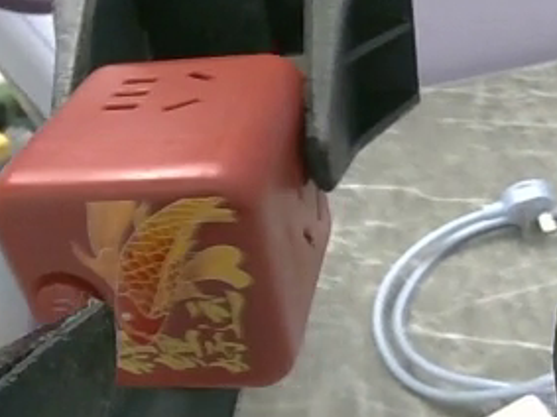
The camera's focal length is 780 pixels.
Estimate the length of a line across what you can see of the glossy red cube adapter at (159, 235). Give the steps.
Physical size ~ 7.5 cm
Endpoints: (149, 64), (168, 386)
Size in the image = sqrt((168 - 149)**2 + (386 - 64)**2) = 323 px
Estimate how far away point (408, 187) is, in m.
0.662
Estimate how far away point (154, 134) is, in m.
0.156
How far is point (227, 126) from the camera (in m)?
0.154
